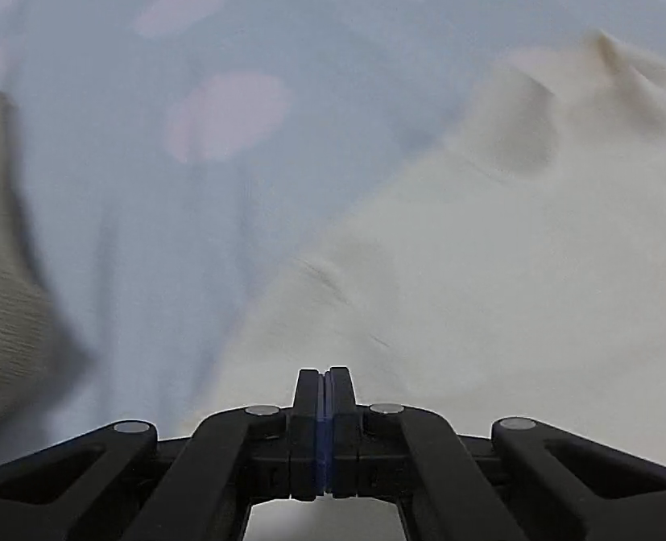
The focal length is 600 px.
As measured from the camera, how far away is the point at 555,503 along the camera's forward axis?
7.3 cm

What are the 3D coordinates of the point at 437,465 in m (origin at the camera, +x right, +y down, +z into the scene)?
(0.016, 0.029, 0.086)

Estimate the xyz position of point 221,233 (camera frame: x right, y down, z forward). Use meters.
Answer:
(-0.050, -0.016, 0.268)

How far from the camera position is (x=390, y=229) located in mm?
234

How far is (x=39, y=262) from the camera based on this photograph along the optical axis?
0.891 ft

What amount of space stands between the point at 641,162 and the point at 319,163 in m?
0.16

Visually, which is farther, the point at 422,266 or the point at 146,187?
the point at 146,187

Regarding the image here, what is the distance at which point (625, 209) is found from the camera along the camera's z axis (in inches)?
9.60

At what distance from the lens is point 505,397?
19.8cm

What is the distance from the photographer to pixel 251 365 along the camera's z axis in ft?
0.71

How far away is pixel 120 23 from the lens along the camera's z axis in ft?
1.37

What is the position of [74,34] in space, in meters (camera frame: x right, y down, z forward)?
(-0.207, -0.187, 0.423)

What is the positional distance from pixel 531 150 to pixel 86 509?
23.9 cm

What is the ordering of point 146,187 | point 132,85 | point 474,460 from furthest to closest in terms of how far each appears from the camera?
1. point 132,85
2. point 146,187
3. point 474,460

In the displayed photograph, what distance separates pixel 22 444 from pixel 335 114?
0.722 feet

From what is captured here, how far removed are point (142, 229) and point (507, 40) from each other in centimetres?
23.6

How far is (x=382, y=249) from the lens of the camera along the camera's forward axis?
0.751 ft

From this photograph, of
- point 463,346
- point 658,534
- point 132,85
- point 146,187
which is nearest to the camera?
point 658,534

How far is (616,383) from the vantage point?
0.626 feet

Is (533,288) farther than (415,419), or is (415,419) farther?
(533,288)

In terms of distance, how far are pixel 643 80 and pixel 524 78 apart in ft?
0.23

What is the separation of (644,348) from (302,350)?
126 millimetres
